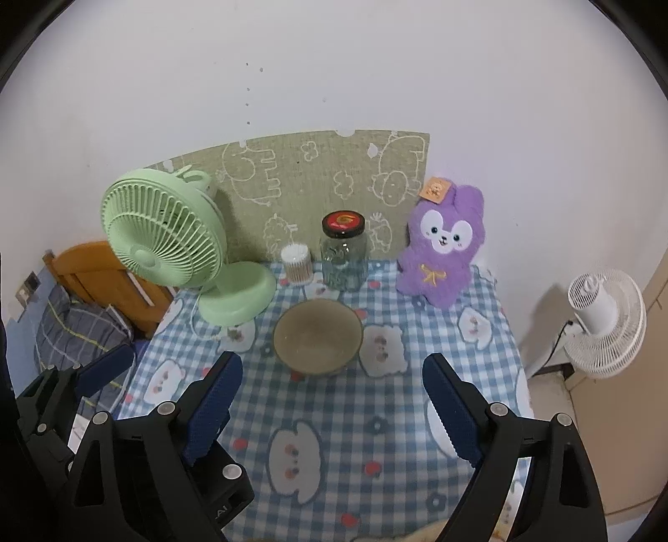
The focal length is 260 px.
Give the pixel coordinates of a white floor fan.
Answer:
(606, 321)

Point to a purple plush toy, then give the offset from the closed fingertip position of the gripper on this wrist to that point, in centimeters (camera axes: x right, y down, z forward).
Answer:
(443,250), offset (18.0, -9.5, 26.0)

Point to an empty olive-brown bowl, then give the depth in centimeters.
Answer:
(318, 338), 38.9 centimeters

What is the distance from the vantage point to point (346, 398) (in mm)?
346

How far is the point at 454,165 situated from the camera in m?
0.379

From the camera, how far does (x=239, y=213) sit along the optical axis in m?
0.493

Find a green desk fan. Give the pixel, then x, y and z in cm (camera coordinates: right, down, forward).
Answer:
[167, 246], at (-20.4, -5.0, 27.0)

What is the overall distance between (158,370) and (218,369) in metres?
0.422

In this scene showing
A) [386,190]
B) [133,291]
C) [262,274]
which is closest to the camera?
[386,190]

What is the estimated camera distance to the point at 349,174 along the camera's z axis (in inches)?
16.48

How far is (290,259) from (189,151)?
0.982 feet

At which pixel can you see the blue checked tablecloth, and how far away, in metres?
[355, 417], 0.325 metres

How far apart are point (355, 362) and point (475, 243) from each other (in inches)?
10.92

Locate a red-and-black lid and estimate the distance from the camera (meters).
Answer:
(344, 224), 0.410 meters

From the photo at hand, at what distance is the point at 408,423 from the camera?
1.012ft

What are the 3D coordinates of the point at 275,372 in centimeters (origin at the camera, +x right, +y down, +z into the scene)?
(-8.9, 13.6, 38.4)

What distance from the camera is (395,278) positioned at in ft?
1.664

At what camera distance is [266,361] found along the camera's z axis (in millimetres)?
399

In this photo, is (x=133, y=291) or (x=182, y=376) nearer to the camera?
(x=182, y=376)

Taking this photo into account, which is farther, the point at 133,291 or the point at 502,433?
the point at 133,291

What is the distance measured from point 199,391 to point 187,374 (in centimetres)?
38.0

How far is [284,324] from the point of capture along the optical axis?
37.3cm

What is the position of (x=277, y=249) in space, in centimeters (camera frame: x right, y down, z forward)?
(-12.0, -8.1, 55.2)
